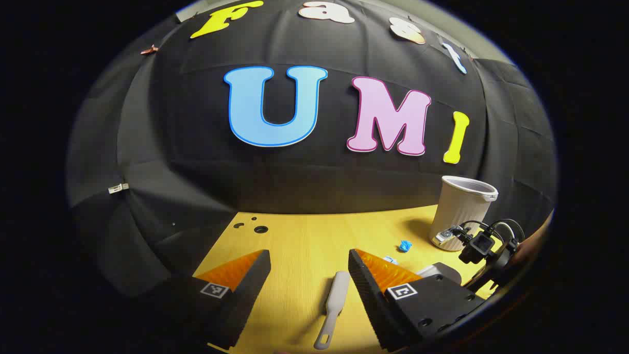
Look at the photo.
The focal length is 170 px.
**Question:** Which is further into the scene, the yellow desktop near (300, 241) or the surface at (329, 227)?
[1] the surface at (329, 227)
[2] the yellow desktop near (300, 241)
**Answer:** 1

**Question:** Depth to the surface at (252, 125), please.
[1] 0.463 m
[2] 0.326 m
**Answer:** 1

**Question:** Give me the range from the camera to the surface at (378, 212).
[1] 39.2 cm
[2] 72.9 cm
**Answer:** 2

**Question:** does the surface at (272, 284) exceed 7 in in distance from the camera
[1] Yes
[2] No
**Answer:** 1

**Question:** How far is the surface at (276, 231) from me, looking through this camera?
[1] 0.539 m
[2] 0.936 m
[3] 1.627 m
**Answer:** 1

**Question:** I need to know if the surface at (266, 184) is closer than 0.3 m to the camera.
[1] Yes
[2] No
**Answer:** 2

